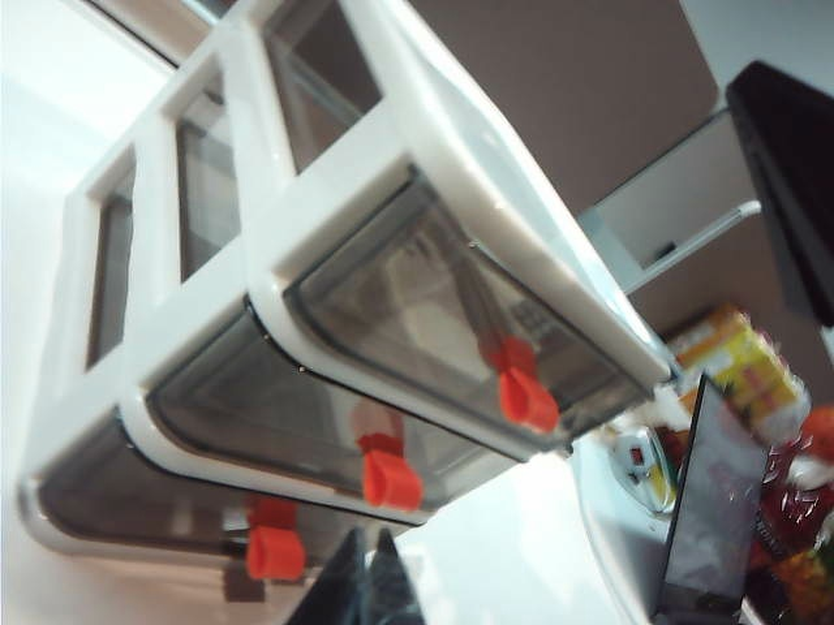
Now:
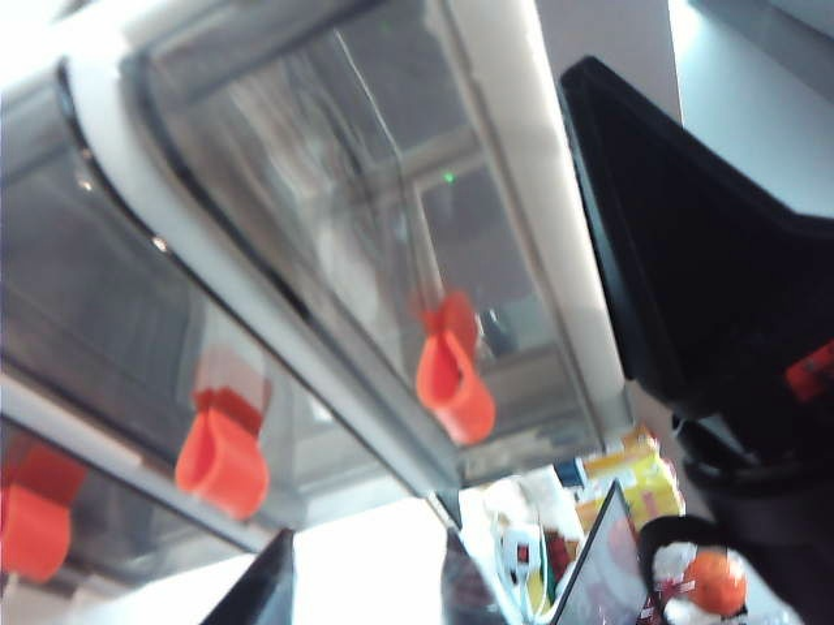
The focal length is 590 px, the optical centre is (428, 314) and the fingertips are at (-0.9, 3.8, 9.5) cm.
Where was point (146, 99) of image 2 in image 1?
[299, 303]
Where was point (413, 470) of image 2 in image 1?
[517, 448]
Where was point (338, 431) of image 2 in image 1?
[454, 437]
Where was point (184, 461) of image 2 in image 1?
[367, 489]
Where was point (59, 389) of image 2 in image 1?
[270, 463]
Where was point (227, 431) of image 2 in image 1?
[386, 461]
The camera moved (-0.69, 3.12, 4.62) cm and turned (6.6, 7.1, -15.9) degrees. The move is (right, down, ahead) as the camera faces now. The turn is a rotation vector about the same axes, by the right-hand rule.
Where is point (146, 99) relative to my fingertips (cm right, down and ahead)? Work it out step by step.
In image 1: (299, 303)
Lens distortion: small
Without the rotation = (299, 303) rotated by (-6.6, -7.1, 15.9) degrees = (219, 324)
Parallax in y = 324 - 99 = 225 px
Pixels from centre = 324 - 314 = 10 px
Depth = (focal length * move down - pixels from centre * move ahead) / parallax = (590 * 3.12 - 10 * 4.62) / 225 = (1840.8 - 46.2) / 225 = 1794.6 / 225 = 8.0 cm
Right of the camera = (x - centre x) * depth / focal length = (146 - 428) * 8.0 / 590 = -3.8 cm
Down from the camera = (y - centre y) * depth / focal length = (99 - 314) * 8.0 / 590 = -2.9 cm
Offset = (right, down, depth) - fingertips = (-3.8, -2.9, 8.0) - (-0.9, 3.8, 9.5) = (-2.9, -6.7, -1.5) cm
Between the fingers? no
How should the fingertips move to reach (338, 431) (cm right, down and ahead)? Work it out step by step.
In image 1: (454, 437)
Lens distortion: small
Without the rotation = (454, 437) rotated by (-6.6, -7.1, 15.9) degrees = (336, 502)
Parallax in y = 502 - 431 = 71 px
Pixels from centre = 502 - 314 = 188 px
Depth = (focal length * move down - pixels from centre * move ahead) / parallax = (590 * 3.12 - 188 * 4.62) / 71 = (1840.8 - 868.56) / 71 = 972.24 / 71 = 13.7 cm
Right of the camera = (x - centre x) * depth / focal length = (338 - 428) * 13.7 / 590 = -2.1 cm
Down from the camera = (y - centre y) * depth / focal length = (431 - 314) * 13.7 / 590 = 2.7 cm
Offset = (right, down, depth) - fingertips = (-2.1, 2.7, 13.7) - (-0.9, 3.8, 9.5) = (-1.2, -1.1, 4.2) cm
Between the fingers? no
